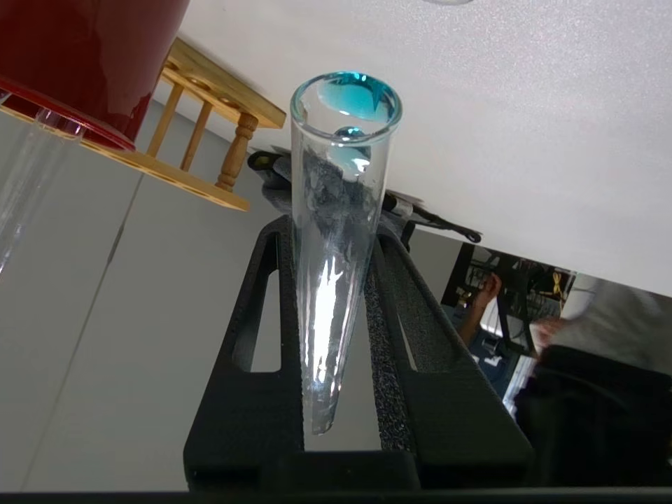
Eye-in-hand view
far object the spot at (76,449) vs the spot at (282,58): the spot at (76,449)
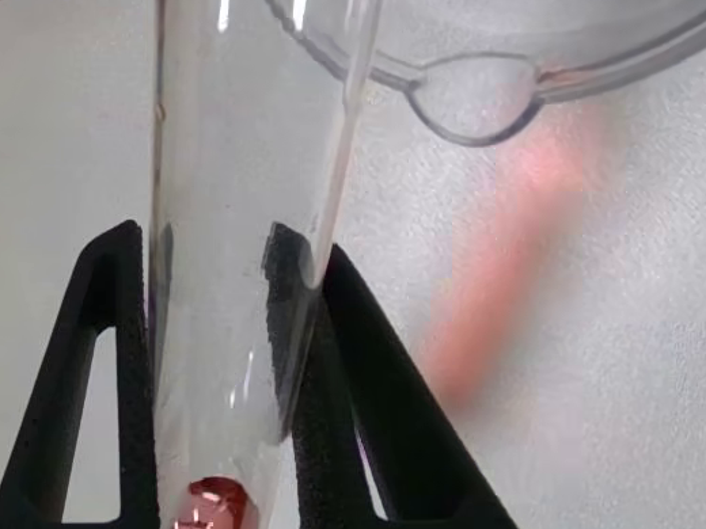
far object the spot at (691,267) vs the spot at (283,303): the spot at (691,267)
